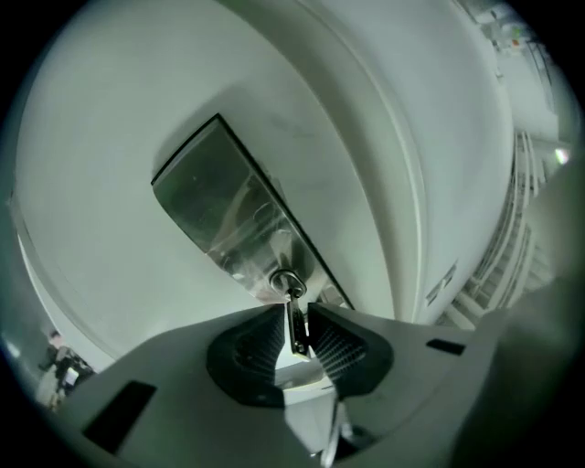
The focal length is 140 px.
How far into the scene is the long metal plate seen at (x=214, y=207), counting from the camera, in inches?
Relative to the camera, the long metal plate seen at (x=214, y=207) sits at a depth of 3.1 in.
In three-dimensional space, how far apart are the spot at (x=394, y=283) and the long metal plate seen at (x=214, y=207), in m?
Between the spot at (x=394, y=283) and the long metal plate seen at (x=214, y=207), the distance is 0.273 m.
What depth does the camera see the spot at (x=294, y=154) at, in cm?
The distance between the lens and the spot at (x=294, y=154) is 7.7 cm.
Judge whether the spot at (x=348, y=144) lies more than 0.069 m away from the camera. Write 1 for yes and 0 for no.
1
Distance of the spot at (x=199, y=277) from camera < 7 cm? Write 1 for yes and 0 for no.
0
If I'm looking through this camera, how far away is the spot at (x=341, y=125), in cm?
From the lens, the spot at (x=341, y=125) is about 9.8 cm away.
